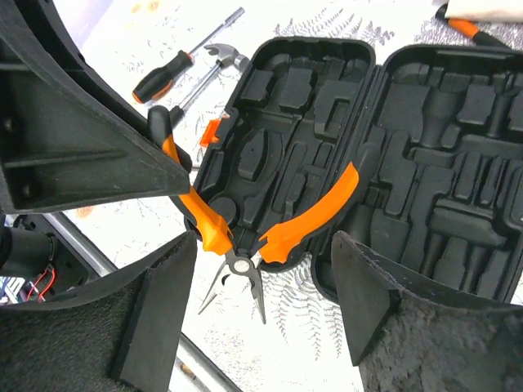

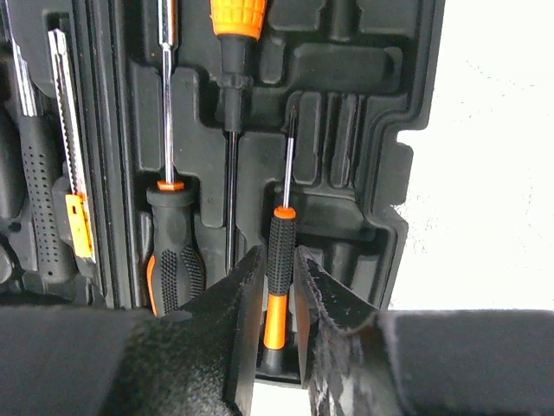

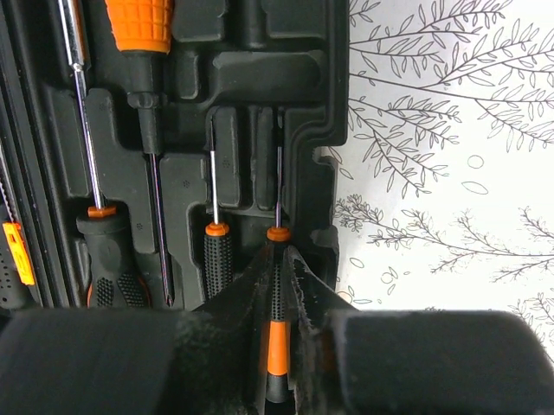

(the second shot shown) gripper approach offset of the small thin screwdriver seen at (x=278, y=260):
1.0 cm
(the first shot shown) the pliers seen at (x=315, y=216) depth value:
18.4 cm
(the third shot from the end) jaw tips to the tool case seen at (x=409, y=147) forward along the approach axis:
14.6 cm
